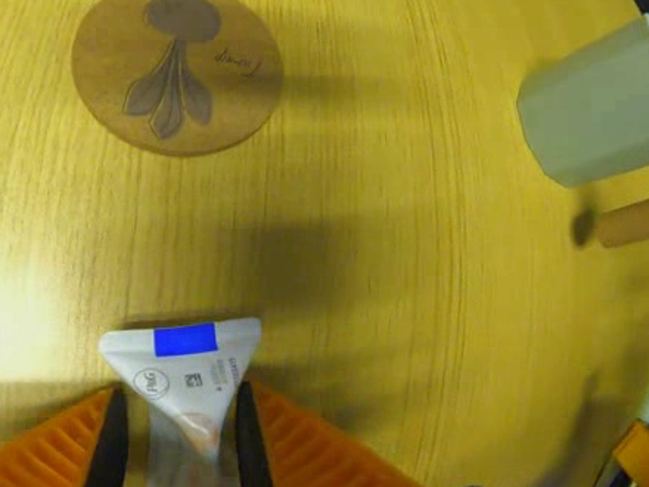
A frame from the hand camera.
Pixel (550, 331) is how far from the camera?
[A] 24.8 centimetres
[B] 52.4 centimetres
[A] 24.8 centimetres
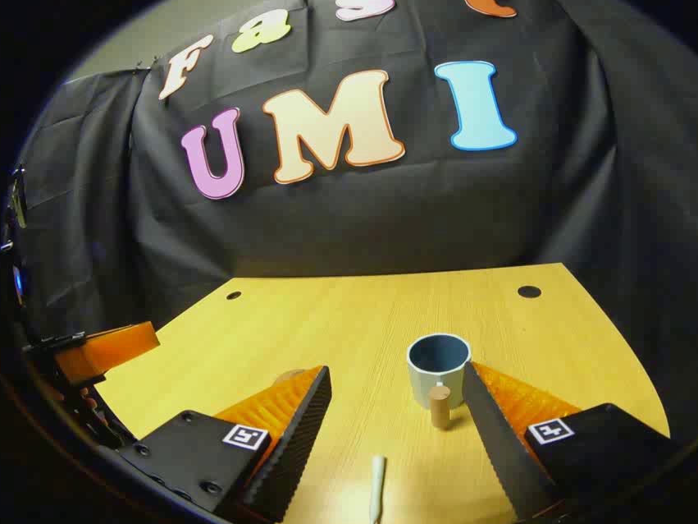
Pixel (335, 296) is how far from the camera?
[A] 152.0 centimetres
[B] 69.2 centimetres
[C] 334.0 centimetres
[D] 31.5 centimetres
[B] 69.2 centimetres
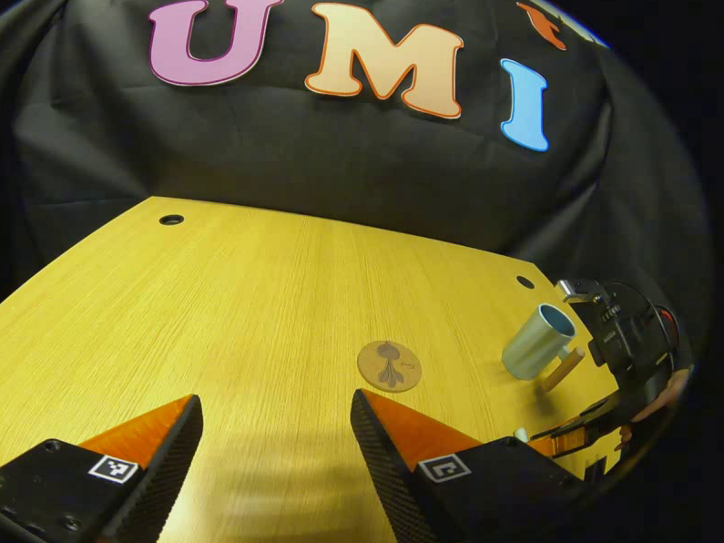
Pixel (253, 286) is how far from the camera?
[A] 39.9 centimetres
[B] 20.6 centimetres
[A] 39.9 centimetres
